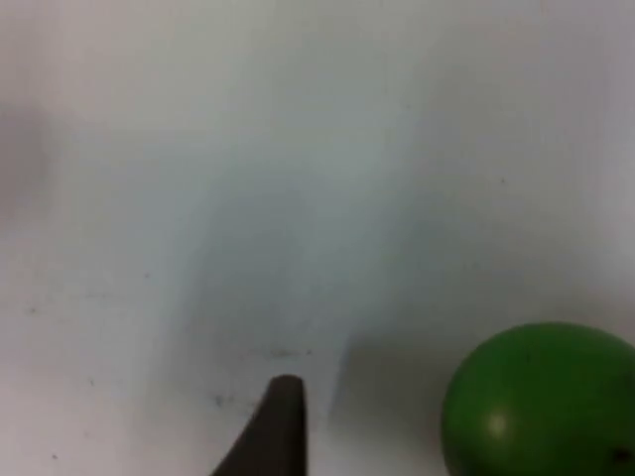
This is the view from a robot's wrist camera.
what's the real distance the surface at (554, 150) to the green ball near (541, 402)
Around 7.5 centimeters
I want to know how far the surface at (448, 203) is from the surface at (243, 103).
Around 5.9 centimeters
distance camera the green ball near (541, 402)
Around 10.7 centimeters
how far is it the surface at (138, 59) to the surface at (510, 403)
Around 12.3 centimeters
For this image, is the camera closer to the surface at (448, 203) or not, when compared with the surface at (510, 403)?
No
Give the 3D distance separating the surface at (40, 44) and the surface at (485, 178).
Around 12.0 centimeters
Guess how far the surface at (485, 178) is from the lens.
Around 15.4 centimeters
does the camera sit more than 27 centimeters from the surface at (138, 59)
No
